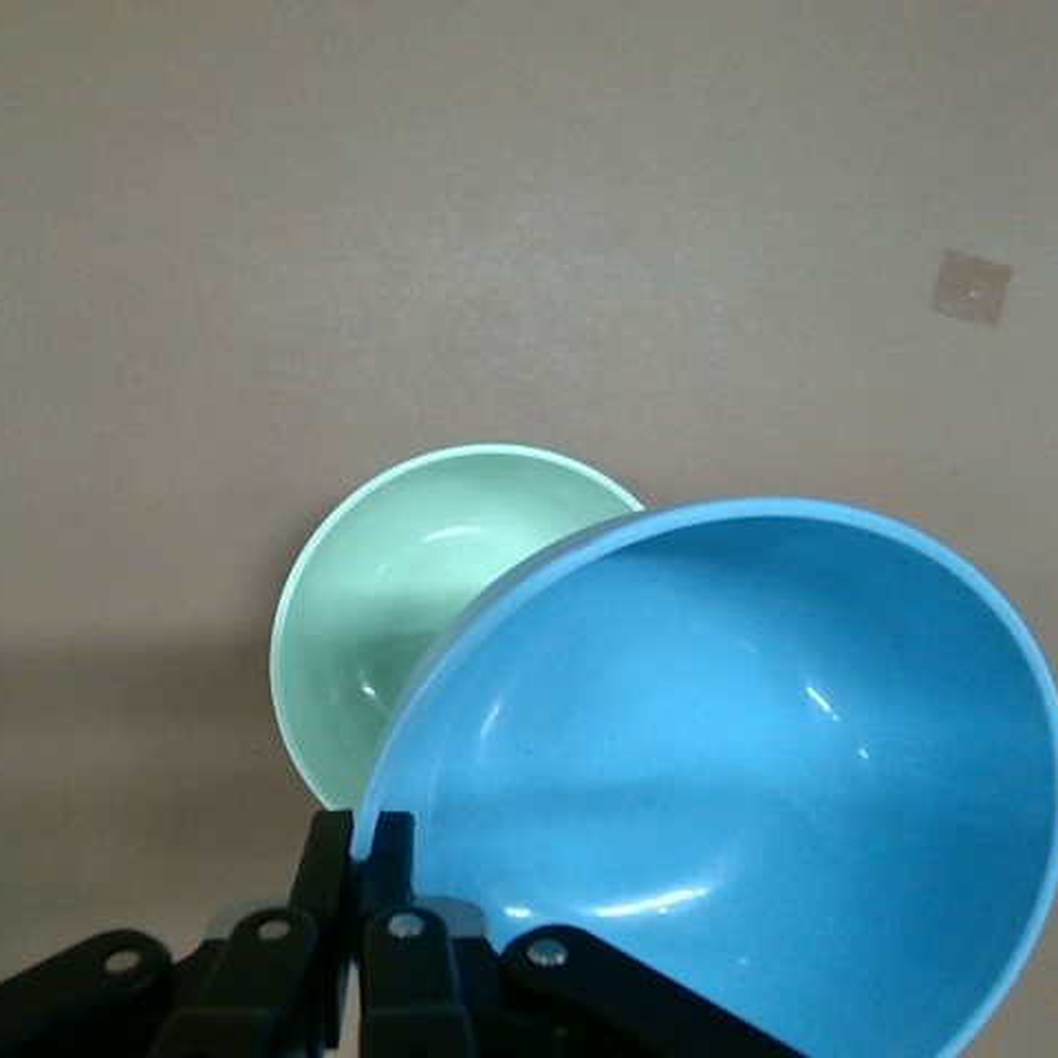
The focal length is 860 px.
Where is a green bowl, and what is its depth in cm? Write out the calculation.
Position in the image: (433, 530)
Edges: (280, 724), (543, 451)
Size in pixels = √((543 - 280)² + (724 - 451)²) = 379 px
Real size ≈ 11.5 cm
Depth = focal length × real size / size in pixels = 860 × 11.5 / 379 = 26.1 cm
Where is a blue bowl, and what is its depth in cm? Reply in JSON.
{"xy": [746, 739], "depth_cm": 17.3}
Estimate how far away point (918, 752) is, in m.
0.159
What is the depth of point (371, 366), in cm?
30.1
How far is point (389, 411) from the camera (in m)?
0.303
